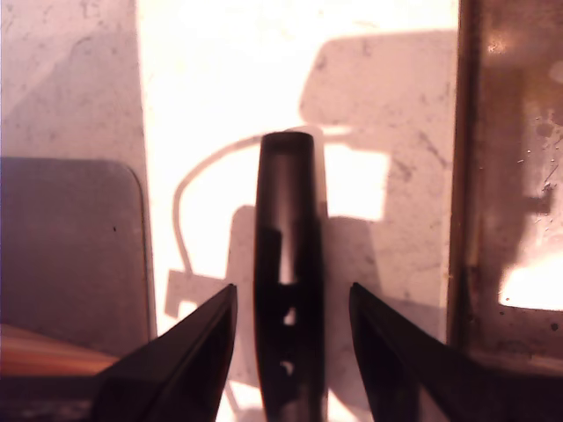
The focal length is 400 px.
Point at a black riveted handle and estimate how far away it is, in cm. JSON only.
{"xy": [288, 221], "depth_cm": 12.2}
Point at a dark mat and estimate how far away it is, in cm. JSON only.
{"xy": [71, 247], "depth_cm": 18.5}
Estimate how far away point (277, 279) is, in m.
0.121
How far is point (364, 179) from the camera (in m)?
0.132
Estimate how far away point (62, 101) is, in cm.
19.5
